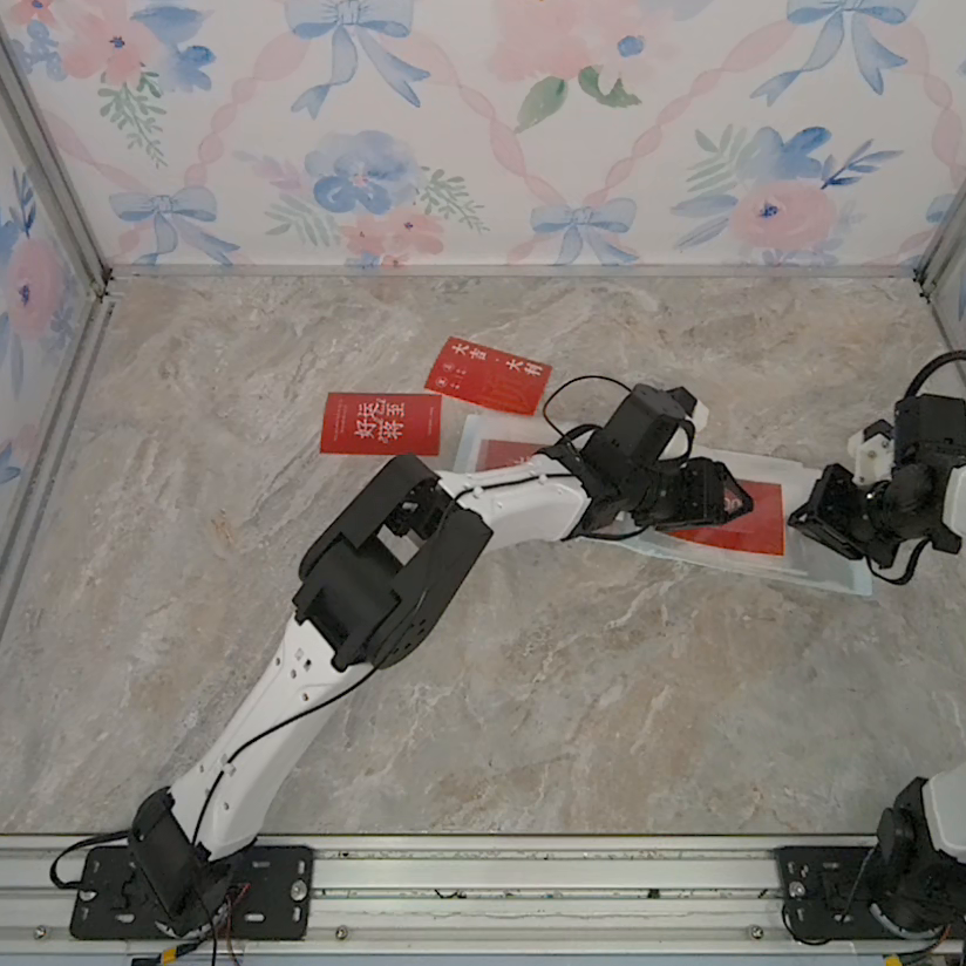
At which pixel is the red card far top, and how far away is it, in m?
(462, 369), 1.115 m
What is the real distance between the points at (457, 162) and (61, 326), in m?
0.58
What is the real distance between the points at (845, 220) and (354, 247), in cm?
68.1
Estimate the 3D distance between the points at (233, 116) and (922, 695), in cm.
99.3
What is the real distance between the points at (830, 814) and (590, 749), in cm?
22.2
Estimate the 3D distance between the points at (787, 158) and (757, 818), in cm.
77.0
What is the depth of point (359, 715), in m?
0.85
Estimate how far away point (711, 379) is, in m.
1.12
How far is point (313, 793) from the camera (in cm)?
81.1
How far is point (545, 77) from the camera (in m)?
1.04
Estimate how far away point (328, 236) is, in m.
1.22
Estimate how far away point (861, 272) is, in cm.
125.6
